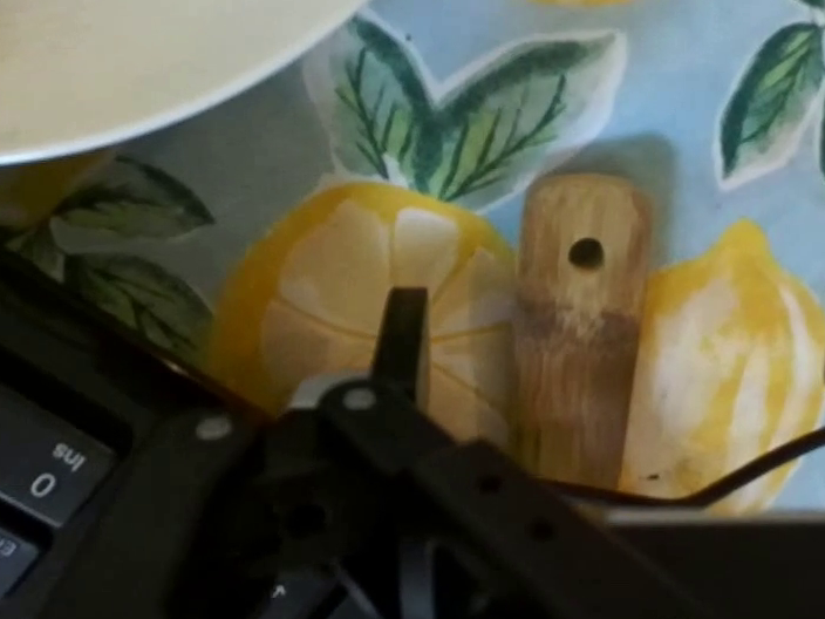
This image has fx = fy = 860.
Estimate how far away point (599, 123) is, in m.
0.17
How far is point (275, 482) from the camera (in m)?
0.11
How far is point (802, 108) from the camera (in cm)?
17.8
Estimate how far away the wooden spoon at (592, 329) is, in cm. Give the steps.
Physical size ≈ 2.6 cm
Opposite edges: (515, 321), (638, 335)
Apparent size = √((638 - 515)² + (335 - 321)²) = 124 px
Depth = focal length × physical size / apparent size = 860 × 2.6 / 124 = 18.0 cm
